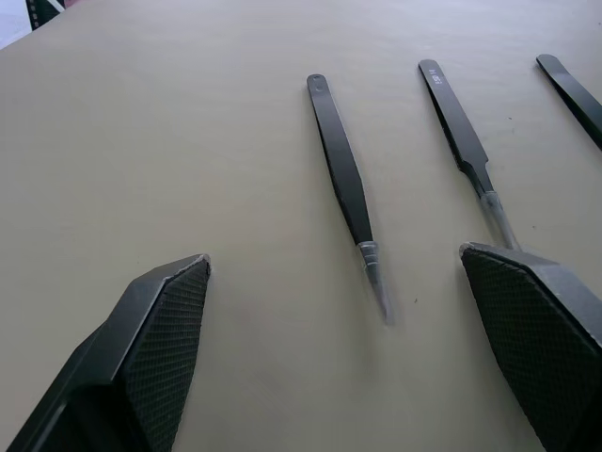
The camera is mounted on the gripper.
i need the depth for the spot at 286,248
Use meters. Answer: 0.107 m
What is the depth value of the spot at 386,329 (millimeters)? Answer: 93 mm
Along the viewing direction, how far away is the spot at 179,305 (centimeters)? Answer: 7.8 cm
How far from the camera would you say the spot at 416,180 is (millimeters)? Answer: 123 mm
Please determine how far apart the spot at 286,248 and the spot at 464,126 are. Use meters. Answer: 0.082 m
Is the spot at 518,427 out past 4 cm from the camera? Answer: yes
